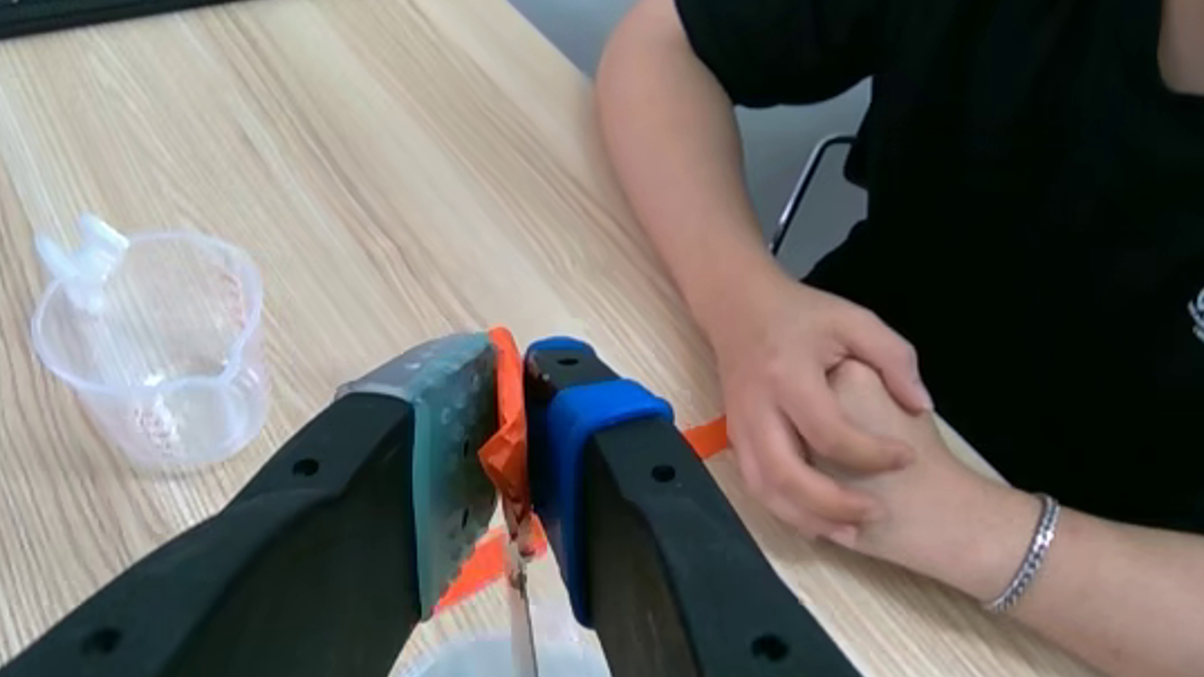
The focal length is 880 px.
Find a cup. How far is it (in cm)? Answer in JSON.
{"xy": [146, 319], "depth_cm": 43.1}
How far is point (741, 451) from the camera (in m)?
0.460
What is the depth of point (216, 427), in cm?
40.1
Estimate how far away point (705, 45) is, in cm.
59.2
